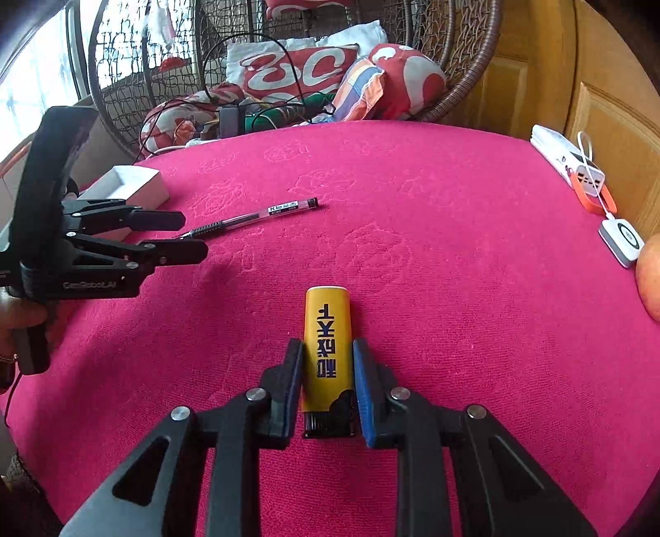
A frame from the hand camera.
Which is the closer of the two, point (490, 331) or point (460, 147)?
point (490, 331)

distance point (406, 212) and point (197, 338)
about 7.0 inches

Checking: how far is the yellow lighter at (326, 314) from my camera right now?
about 4.9 inches

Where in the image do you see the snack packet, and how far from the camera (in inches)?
not in frame

